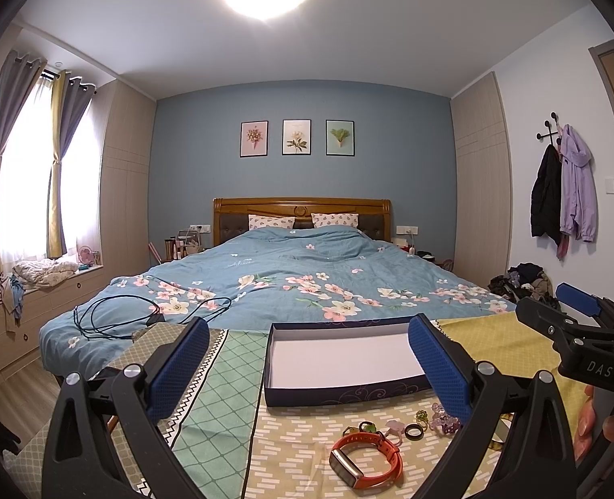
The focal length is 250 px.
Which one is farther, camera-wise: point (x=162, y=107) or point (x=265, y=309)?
point (x=162, y=107)
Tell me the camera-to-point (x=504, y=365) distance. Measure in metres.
0.28
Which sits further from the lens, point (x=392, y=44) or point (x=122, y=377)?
point (x=392, y=44)
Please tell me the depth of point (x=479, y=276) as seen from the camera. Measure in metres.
2.00
